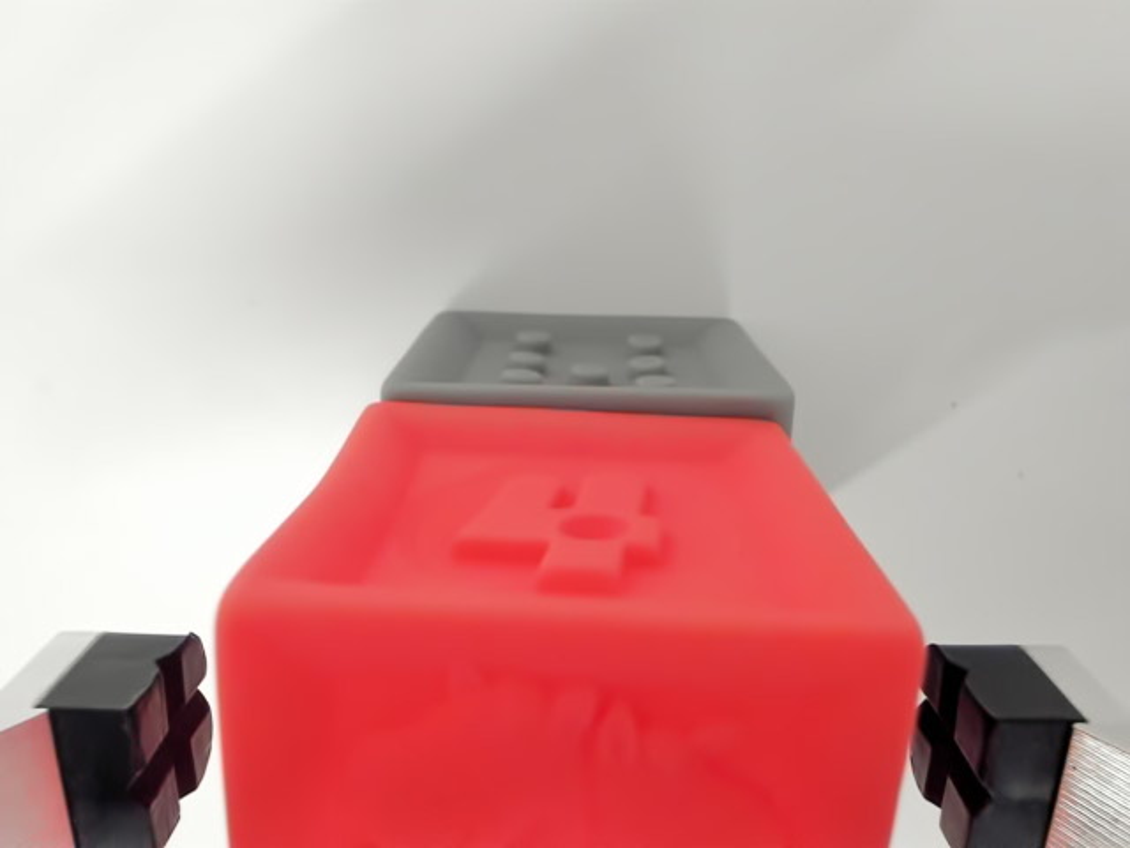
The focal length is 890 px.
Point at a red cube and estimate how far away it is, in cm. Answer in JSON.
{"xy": [532, 628], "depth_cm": 6.6}
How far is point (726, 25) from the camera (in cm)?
15.1
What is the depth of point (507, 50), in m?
0.153
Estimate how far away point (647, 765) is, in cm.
6.9
